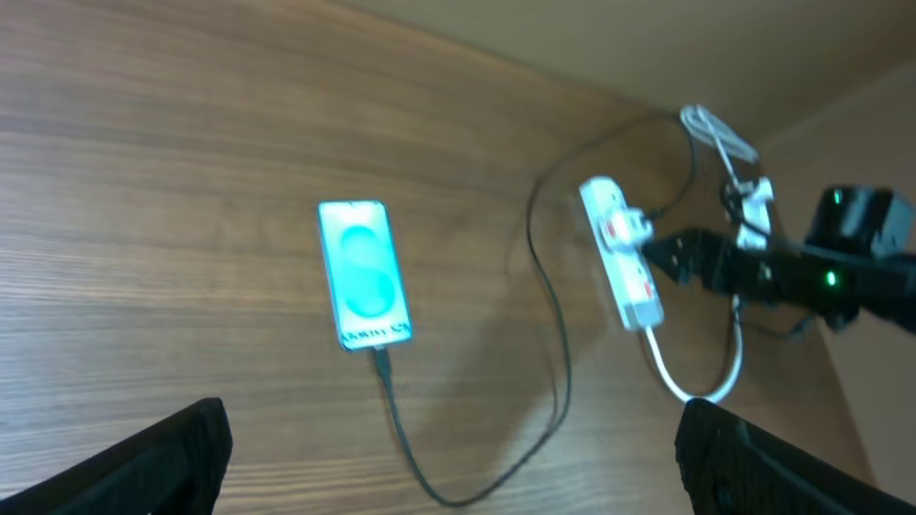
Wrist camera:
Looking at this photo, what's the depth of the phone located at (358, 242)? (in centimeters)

Looks like 45.3 cm.

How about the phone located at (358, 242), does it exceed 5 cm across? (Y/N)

Y.

